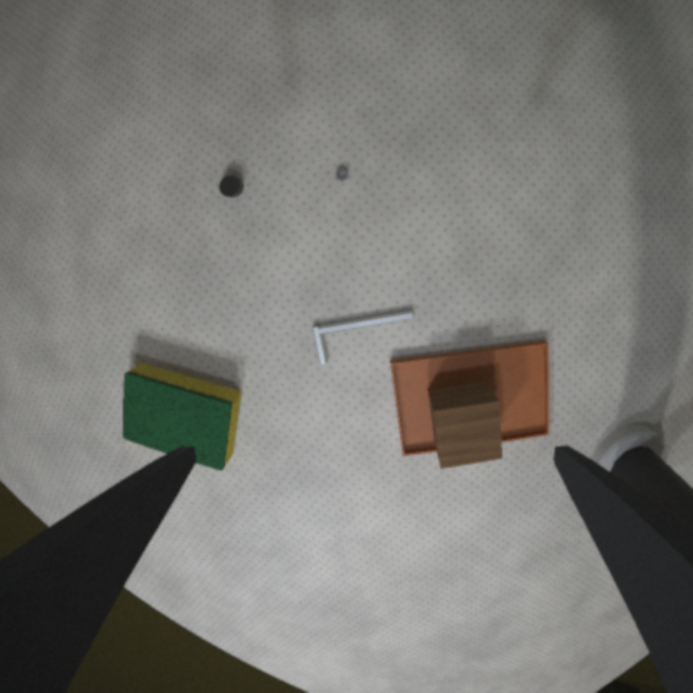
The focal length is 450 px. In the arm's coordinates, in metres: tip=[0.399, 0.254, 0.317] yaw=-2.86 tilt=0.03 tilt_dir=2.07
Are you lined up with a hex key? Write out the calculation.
Hex key: pixel (352, 325)
Going straight down, the gripper lands at: (380, 307)
Offset right in the image ≈ -0.024 m
Offset up in the image ≈ -0.014 m
Image right, in the arm's axes = (cos(yaw), sin(yaw)) = (cos(-2.86), sin(-2.86)) = (-0.961, -0.278)
Image up, in the arm's axes = (-sin(yaw), cos(yaw)) = (0.278, -0.961)
Move = offset right × image right + offset up × image up = -0.024 × (-0.961, -0.278) + (-0.014) × (0.278, -0.961) = (0.019, 0.020) m
New position = tip + move = (0.399, 0.254) + (0.019, 0.020) = (0.418, 0.274) m
Distance to move = √(0.019² + 0.020²) = 0.028 m
Lined up (within 0.02 m)? 0.028 ≥ 0.02, so no
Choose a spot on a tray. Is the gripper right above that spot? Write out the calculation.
Tray: pixel (493, 365)
Going straight down, the gripper lands at: (380, 307)
Offset right in the image ≈ 0.099 m
Offset up in the image ≈ -0.053 m
Image right, in the arm's axes = (cos(yaw), sin(yaw)) = (cos(-2.86), sin(-2.86)) = (-0.961, -0.278)
Image up, in the arm's axes = (-sin(yaw), cos(yaw)) = (0.278, -0.961)
Move = offset right × image right + offset up × image up = 0.099 × (-0.961, -0.278) + (-0.053) × (0.278, -0.961) = (-0.110, 0.023) m
New position = tip + move = (0.399, 0.254) + (-0.110, 0.023) = (0.289, 0.277) m
Distance to move = √((-0.110)² + 0.023²) = 0.112 m
Lined up (within 0.02 m)? 0.112 ≥ 0.02, so no
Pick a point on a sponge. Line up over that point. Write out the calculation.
Sponge: pixel (179, 413)
Going straight down, the gripper lands at: (380, 307)
Offset right in the image ≈ -0.181 m
Offset up in the image ≈ -0.085 m
Image right, in the arm's axes = (cos(yaw), sin(yaw)) = (cos(-2.86), sin(-2.86)) = (-0.961, -0.278)
Image up, in the arm's axes = (-sin(yaw), cos(yaw)) = (0.278, -0.961)
Move = offset right × image right + offset up × image up = -0.181 × (-0.961, -0.278) + (-0.085) × (0.278, -0.961) = (0.150, 0.132) m
New position = tip + move = (0.399, 0.254) + (0.150, 0.132) = (0.549, 0.386) m
Distance to move = √(0.150² + 0.132²) = 0.200 m
Lined up before moving (within 0.02 m)? 0.200 ≥ 0.02, so no
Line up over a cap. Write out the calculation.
Cap: pixel (231, 186)
Going straight down, the gripper lands at: (380, 307)
Offset right in the image ≈ -0.123 m
Offset up in the image ≈ 0.107 m
Image right, in the arm's axes = (cos(yaw), sin(yaw)) = (cos(-2.86), sin(-2.86)) = (-0.961, -0.278)
Image up, in the arm's axes = (-sin(yaw), cos(yaw)) = (0.278, -0.961)
Move = offset right × image right + offset up × image up = -0.123 × (-0.961, -0.278) + 0.107 × (0.278, -0.961) = (0.148, -0.069) m
New position = tip + move = (0.399, 0.254) + (0.148, -0.069) = (0.547, 0.185) m
Distance to move = √(0.148² + (-0.069)²) = 0.163 m
Lined up before moving (within 0.02 m)? 0.163 ≥ 0.02, so no
